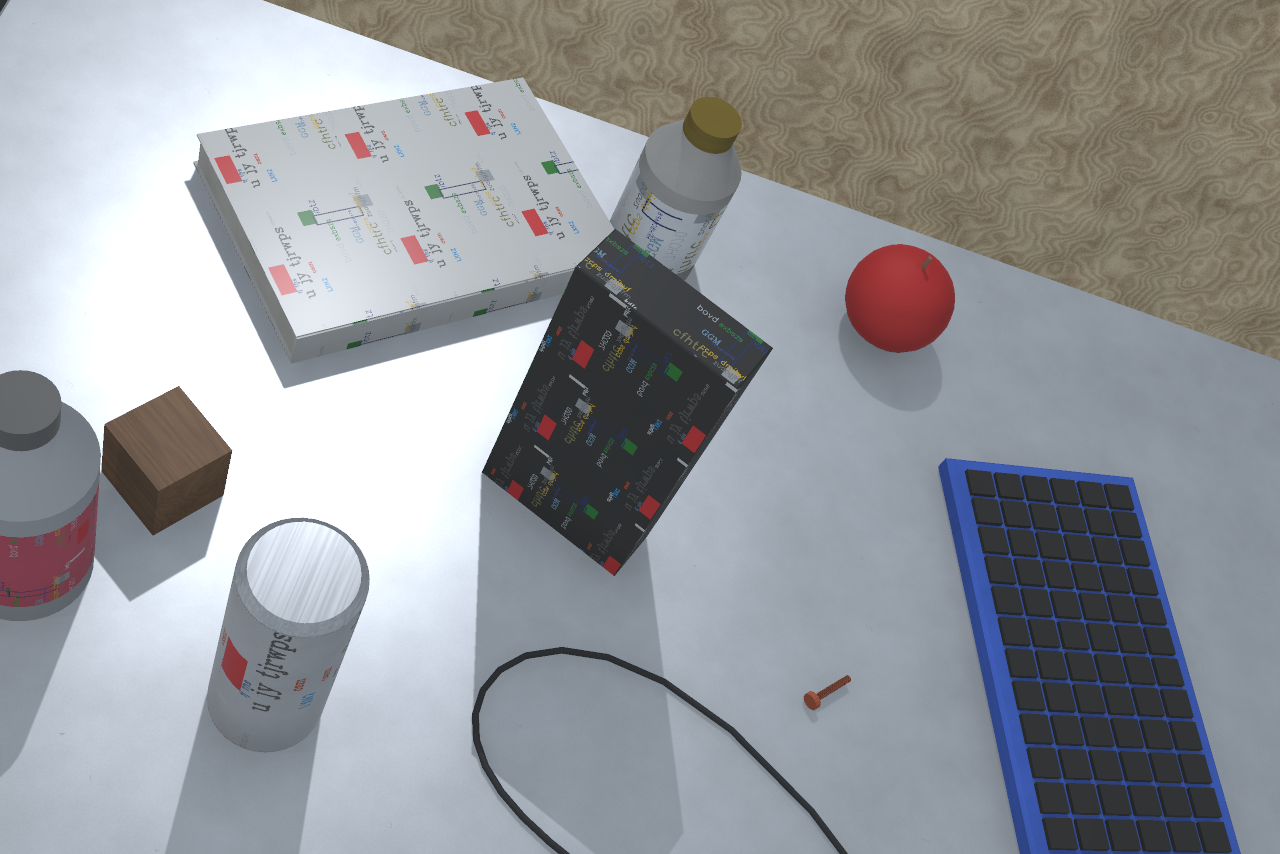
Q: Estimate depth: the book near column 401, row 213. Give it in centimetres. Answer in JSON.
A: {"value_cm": 87.3}
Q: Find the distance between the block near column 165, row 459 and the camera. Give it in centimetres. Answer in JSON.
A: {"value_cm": 72.5}
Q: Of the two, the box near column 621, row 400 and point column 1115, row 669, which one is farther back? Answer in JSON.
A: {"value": "point column 1115, row 669"}
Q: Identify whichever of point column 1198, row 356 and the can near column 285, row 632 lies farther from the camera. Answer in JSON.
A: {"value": "point column 1198, row 356"}
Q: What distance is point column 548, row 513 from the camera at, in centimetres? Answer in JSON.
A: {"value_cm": 81.5}
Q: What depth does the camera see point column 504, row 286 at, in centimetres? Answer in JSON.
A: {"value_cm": 86.9}
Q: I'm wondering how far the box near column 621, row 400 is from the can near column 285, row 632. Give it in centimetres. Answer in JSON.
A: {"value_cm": 19.8}
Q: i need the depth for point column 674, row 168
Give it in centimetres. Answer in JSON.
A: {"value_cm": 86.2}
